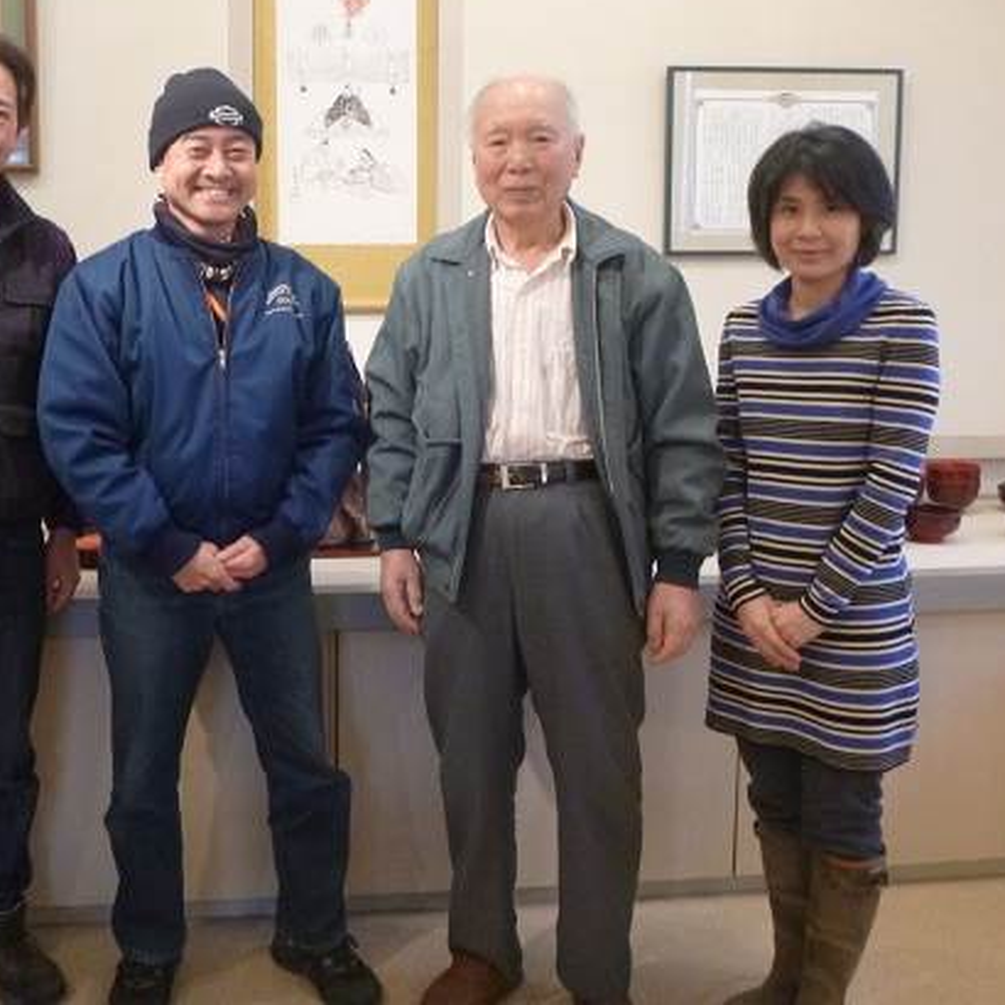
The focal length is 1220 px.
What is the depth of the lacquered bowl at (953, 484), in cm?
312.6
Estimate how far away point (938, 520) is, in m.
2.74
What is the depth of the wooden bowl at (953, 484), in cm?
312.6
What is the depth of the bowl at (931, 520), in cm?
277.6
